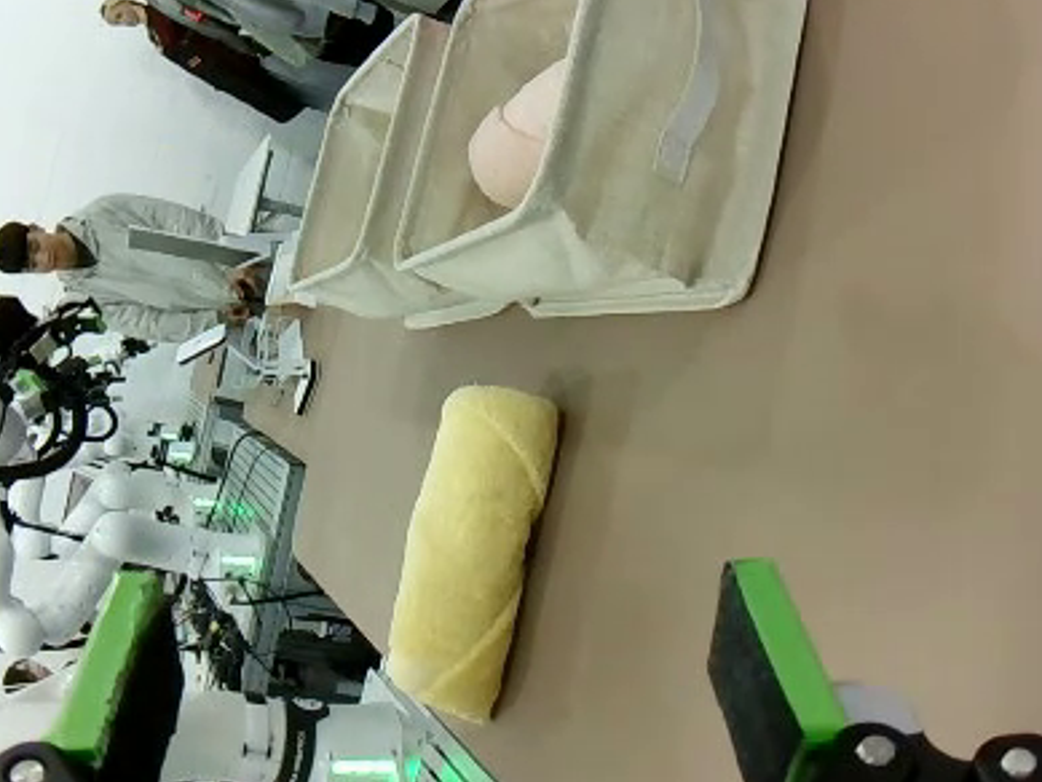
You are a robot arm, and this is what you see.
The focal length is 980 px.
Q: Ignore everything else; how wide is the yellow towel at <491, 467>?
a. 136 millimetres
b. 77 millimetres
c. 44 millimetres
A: b. 77 millimetres
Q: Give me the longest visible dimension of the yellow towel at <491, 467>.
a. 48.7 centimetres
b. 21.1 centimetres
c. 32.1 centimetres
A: b. 21.1 centimetres
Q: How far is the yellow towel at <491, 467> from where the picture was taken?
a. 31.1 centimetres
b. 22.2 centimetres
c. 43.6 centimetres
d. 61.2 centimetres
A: d. 61.2 centimetres
